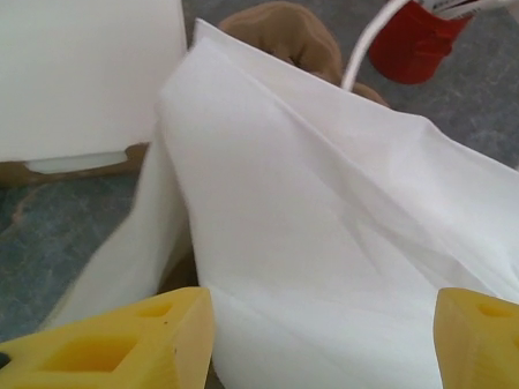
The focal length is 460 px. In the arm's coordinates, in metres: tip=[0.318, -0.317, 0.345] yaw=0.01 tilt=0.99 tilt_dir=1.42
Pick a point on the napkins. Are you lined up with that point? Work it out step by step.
Napkins: at (64, 65)
Spot straight below the gripper: (234, 375)
Offset right in the picture ~ -0.180 m
Offset up in the picture ~ 0.249 m
Picture right, in the arm's axes = (cos(yaw), sin(yaw)) = (cos(0.01), sin(0.01)) = (1.000, 0.010)
Picture up, in the arm's axes = (-sin(yaw), cos(yaw)) = (-0.010, 1.000)
Move = offset right * picture right + offset up * picture up = -0.180 * (1.000, 0.010) + 0.249 * (-0.010, 1.000) = (-0.182, 0.247) m
New position = tip + move = (0.318, -0.317) + (-0.182, 0.247) = (0.136, -0.070) m
Length of the move = sqrt((-0.182)**2 + 0.247**2) = 0.307 m
Lined up (within 0.02 m)? 0.307 >= 0.02, so no
